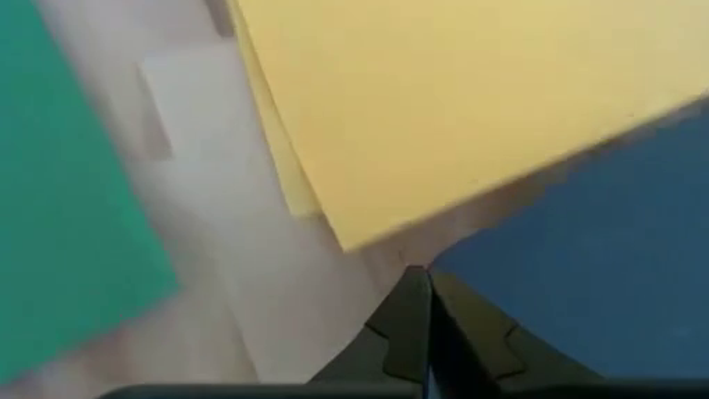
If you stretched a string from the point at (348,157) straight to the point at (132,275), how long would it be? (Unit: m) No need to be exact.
0.07

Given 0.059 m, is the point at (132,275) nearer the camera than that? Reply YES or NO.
NO

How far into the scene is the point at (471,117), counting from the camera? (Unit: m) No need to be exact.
0.17

